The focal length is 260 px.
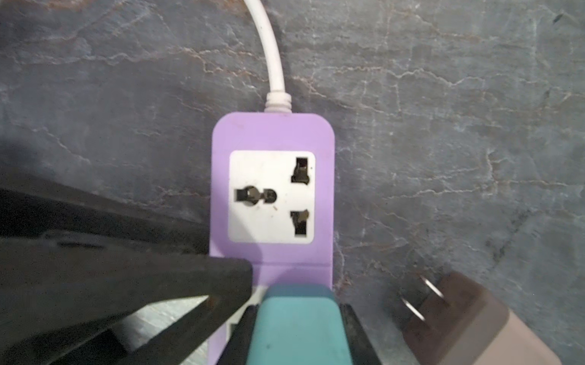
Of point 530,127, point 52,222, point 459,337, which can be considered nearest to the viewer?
point 52,222

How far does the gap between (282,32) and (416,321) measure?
0.149 meters

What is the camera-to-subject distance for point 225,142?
0.102 metres

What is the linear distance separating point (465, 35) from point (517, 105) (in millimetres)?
42

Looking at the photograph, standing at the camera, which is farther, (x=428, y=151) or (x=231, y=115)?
(x=428, y=151)

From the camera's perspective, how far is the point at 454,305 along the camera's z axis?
112mm

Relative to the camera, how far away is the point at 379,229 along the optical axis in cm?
13.1

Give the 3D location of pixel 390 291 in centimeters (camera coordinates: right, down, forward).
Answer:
(5.0, 5.1, 13.1)

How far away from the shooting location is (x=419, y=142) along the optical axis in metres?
0.129

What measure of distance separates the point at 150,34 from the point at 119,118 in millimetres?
44

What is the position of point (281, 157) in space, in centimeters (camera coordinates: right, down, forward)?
(-0.4, -0.9, 10.1)

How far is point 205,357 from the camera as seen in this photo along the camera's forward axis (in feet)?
0.239

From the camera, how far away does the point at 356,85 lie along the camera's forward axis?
0.130 meters

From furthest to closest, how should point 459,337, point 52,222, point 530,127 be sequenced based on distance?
1. point 530,127
2. point 459,337
3. point 52,222

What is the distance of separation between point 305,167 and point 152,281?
61 millimetres

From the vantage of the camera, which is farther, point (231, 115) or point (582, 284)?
point (582, 284)

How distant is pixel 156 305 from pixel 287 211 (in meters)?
0.090

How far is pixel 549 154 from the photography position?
12.7 centimetres

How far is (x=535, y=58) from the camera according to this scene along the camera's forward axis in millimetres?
126

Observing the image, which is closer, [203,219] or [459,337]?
[459,337]

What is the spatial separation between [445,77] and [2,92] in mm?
231

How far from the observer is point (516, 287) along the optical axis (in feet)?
0.423

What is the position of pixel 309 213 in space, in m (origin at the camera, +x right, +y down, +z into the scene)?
(0.007, 0.011, 0.101)
